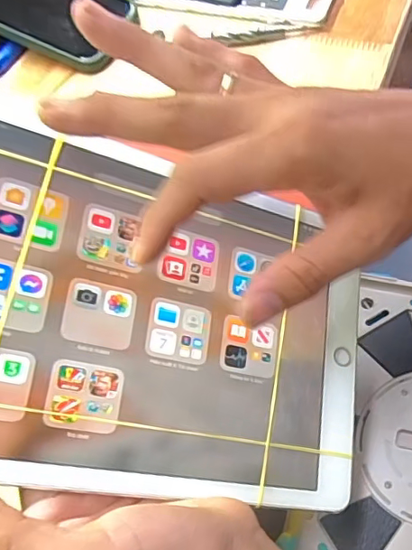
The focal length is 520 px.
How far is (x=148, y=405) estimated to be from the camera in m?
0.24

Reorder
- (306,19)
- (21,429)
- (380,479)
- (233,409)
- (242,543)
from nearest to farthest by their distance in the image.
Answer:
(242,543) < (21,429) < (233,409) < (380,479) < (306,19)

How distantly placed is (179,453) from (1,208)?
0.439 feet

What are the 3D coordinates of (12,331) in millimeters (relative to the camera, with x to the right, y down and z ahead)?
(-80, 27, 237)

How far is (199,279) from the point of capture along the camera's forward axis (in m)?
0.27

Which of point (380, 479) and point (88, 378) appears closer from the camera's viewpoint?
point (88, 378)

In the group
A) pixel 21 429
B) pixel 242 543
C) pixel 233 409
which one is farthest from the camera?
pixel 233 409

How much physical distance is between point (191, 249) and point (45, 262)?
6.9 cm

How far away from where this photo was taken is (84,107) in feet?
0.75

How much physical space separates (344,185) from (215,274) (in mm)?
90

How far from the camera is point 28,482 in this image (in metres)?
0.21

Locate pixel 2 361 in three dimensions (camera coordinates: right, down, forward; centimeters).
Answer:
(-8.3, 3.9, 23.1)

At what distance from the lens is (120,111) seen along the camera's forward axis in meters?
0.23

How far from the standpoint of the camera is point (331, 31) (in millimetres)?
422

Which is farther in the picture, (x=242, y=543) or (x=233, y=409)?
(x=233, y=409)

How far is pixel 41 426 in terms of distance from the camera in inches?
8.86

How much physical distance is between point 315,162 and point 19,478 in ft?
0.56

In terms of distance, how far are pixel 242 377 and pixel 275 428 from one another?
31 mm

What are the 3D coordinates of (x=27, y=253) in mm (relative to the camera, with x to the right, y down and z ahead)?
(-76, -6, 252)

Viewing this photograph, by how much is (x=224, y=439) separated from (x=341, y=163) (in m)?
0.13

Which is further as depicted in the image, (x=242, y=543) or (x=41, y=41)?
(x=41, y=41)

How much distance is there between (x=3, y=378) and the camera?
8.99 inches

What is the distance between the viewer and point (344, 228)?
0.709 ft
